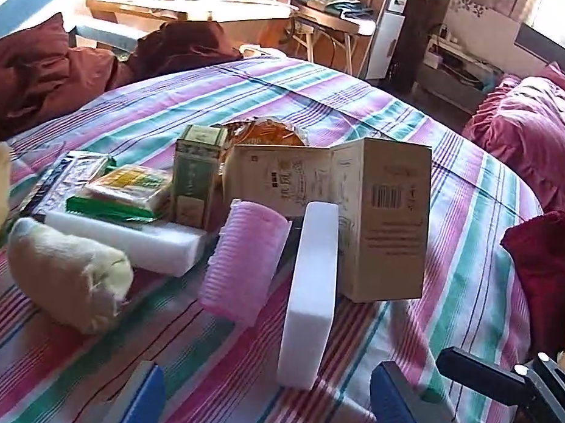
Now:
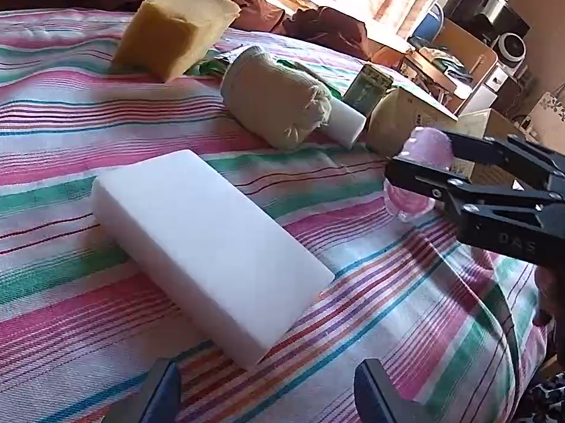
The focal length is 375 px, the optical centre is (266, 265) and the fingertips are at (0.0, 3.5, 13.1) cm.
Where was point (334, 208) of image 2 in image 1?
[182, 398]
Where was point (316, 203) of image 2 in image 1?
[158, 408]
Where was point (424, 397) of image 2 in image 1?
out of view
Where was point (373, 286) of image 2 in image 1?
out of view
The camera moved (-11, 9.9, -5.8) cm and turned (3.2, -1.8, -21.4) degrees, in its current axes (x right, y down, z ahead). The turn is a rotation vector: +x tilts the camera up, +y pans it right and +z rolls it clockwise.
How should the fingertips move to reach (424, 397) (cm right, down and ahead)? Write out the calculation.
In image 1: out of view, so can't triangulate
Depth ~ 16.4 cm
Right of the camera ~ 7.7 cm
Down from the camera ~ 6.5 cm
From the fingertips = (right, down, depth) - fingertips = (7.7, 6.5, 16.4) - (0.0, 3.5, 13.1) = (7.7, 3.0, 3.3) cm
Would the fingertips close on that exact spot? no
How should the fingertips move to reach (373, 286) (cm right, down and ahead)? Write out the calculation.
In image 1: out of view, so can't triangulate
Depth ~ 20.0 cm
Right of the camera ~ 5.9 cm
Down from the camera ~ 1.1 cm
From the fingertips = (right, down, depth) - fingertips = (5.9, 1.1, 20.0) - (0.0, 3.5, 13.1) = (5.9, -2.4, 6.9) cm
Would the fingertips close on that exact spot? no
